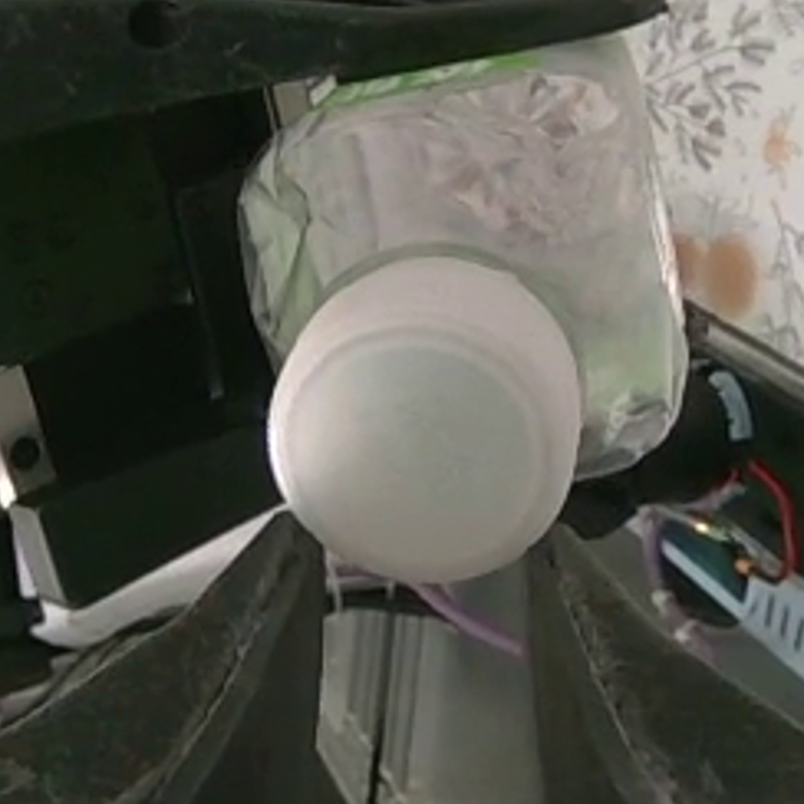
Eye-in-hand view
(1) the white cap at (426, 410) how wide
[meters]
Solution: 0.031
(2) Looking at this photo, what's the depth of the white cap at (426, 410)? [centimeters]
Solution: 12.9
